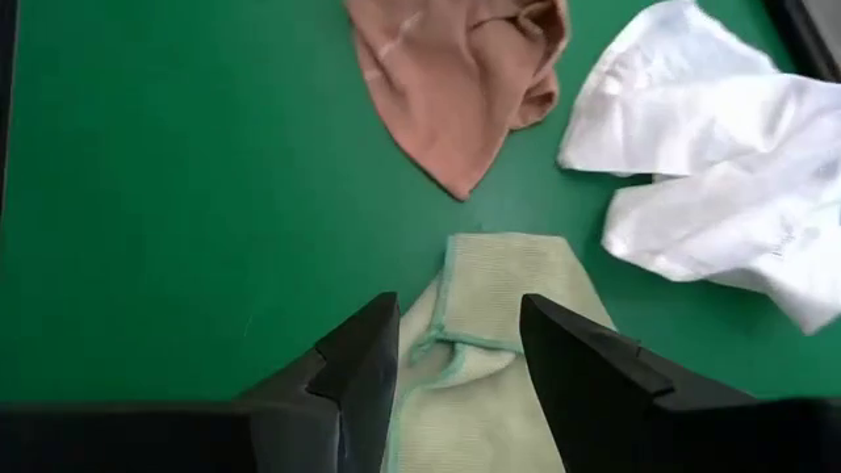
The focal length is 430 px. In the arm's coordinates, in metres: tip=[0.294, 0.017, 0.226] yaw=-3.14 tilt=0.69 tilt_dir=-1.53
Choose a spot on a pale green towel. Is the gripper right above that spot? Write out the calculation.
Pale green towel: pixel (486, 355)
Spot straight below the gripper: (447, 356)
Gap right in the image: about 0.025 m
Gap up in the image: about 0.000 m
Image right, in the arm's axes = (cos(yaw), sin(yaw)) = (cos(-3.14), sin(-3.14)) = (-1.000, -0.002)
Image up, in the arm's axes = (-sin(yaw), cos(yaw)) = (0.002, -1.000)
Move = gap right * image right + gap up * image up = 0.025 * (-1.000, -0.002) + 0.000 * (0.002, -1.000) = (-0.025, 0.000) m
New position = tip + move = (0.294, 0.017) + (-0.025, 0.000) = (0.269, 0.017) m
Distance to move = sqrt((-0.025)^2 + 0.000^2) = 0.025 m
Lined up (within 0.02 m)? 0.025 >= 0.02, so no
